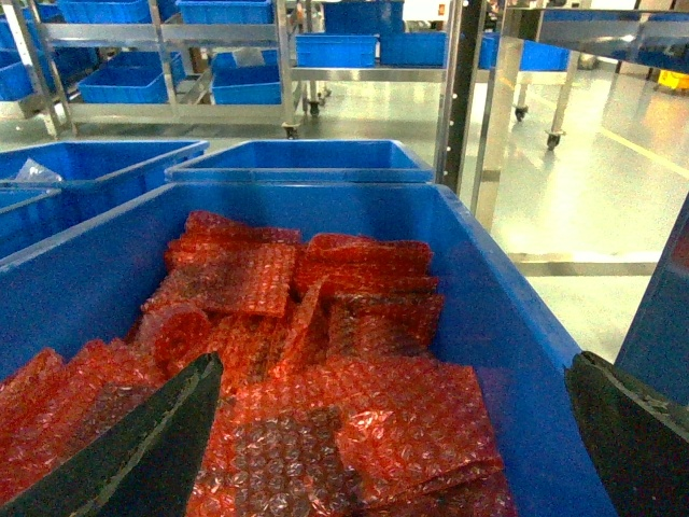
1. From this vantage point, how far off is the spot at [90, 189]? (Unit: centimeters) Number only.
55.8
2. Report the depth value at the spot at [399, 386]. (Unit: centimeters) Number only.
27.2
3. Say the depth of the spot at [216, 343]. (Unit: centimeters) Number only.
34.2
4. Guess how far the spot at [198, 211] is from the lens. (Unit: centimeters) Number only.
51.8
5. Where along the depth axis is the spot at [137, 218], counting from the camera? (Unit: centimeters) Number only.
44.0
